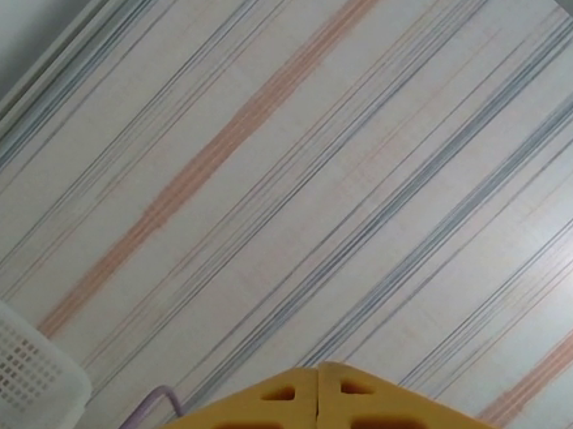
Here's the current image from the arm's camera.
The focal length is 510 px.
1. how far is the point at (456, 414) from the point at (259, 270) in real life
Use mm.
651
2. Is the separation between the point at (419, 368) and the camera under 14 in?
no
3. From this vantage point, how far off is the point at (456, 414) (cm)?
7.1
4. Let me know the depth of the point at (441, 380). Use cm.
68.4
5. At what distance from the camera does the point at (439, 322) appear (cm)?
68.2
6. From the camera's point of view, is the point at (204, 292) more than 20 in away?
yes
